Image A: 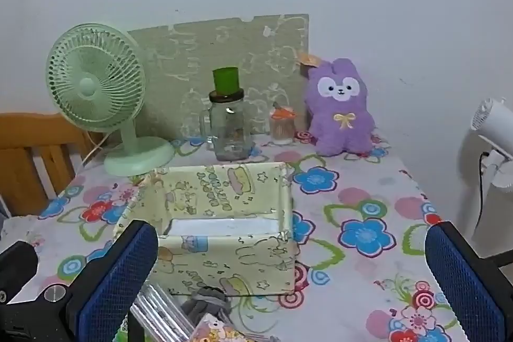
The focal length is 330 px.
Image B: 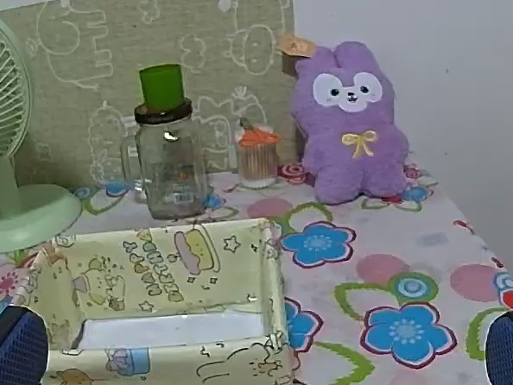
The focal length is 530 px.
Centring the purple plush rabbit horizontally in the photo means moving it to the left.
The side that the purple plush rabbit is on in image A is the right.
